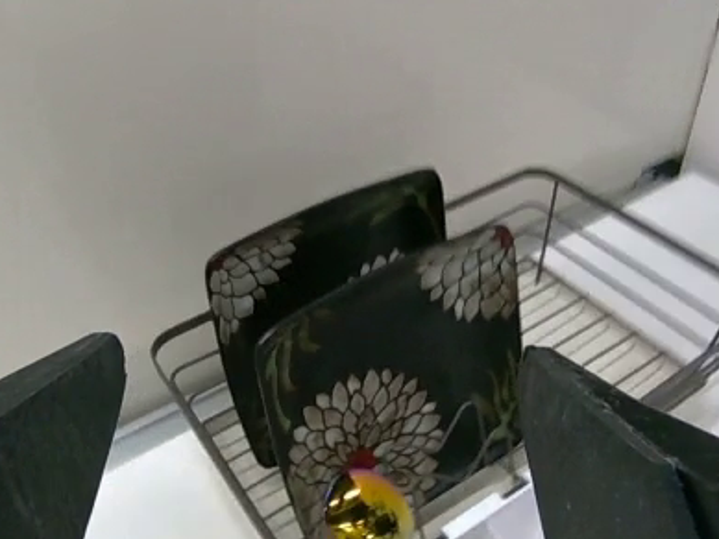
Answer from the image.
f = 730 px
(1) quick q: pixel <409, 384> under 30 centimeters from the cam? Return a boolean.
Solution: False
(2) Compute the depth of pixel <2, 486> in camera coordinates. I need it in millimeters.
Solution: 99 millimeters.
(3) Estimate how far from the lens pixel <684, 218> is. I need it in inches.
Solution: 34.2 inches.
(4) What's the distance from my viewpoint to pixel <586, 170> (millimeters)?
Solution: 869 millimeters.
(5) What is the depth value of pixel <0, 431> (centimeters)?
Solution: 9.9 centimeters.
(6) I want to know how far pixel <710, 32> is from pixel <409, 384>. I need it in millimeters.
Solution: 625 millimeters.
